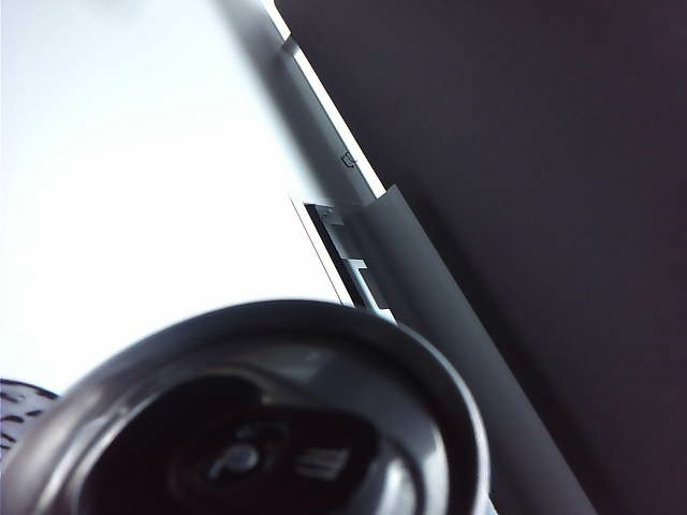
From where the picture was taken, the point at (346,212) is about 0.53 m away.
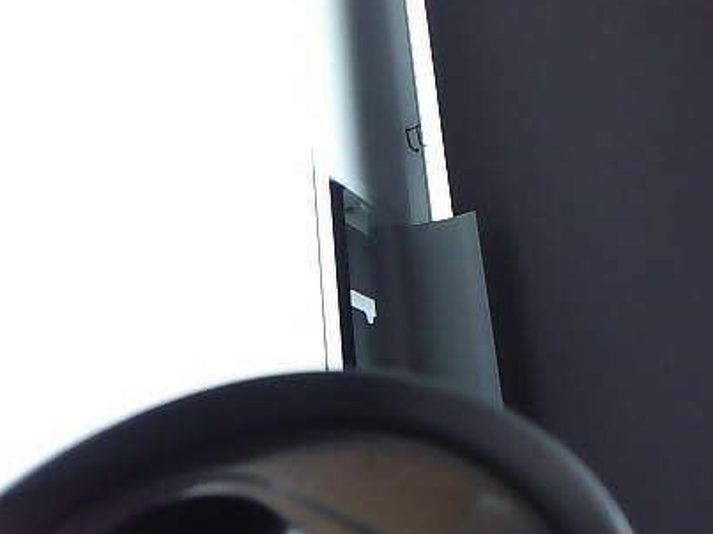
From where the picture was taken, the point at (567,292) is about 0.49 m away.
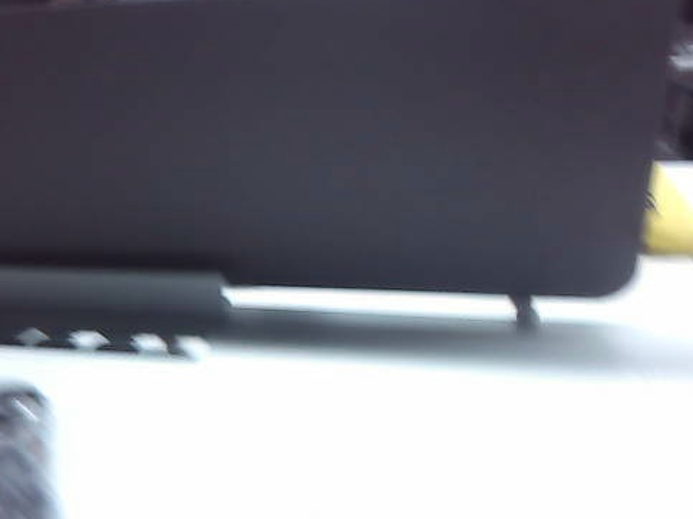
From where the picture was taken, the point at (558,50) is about 0.55 m away.
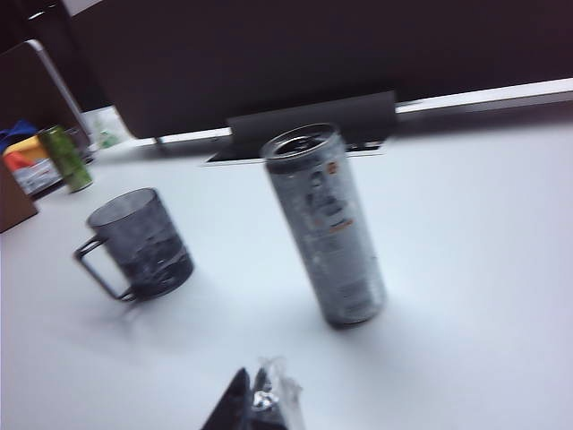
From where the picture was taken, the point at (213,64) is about 0.79 m away.
